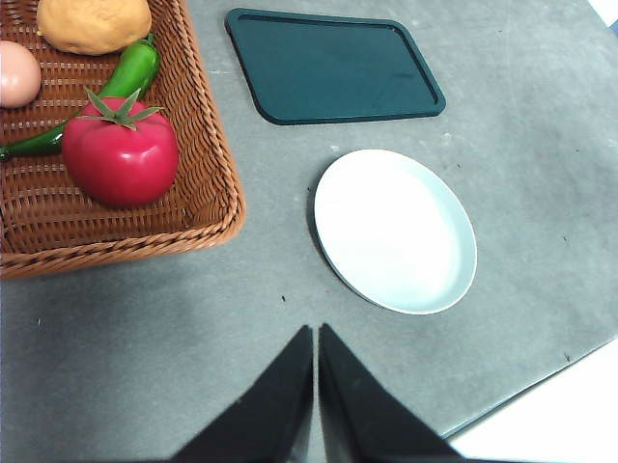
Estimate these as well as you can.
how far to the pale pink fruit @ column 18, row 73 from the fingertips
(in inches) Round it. 14 in
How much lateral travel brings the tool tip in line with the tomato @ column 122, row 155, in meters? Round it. left 0.13 m
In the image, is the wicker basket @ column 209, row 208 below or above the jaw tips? above
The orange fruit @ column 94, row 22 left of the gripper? yep
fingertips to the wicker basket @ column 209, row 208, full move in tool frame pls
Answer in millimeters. left 88 mm, down 35 mm, forward 232 mm
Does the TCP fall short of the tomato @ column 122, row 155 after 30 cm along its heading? nope
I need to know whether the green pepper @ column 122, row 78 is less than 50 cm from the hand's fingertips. yep
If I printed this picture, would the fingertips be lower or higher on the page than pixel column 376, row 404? higher
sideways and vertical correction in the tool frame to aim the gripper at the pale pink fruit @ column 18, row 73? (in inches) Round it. left 9 in, up 3 in
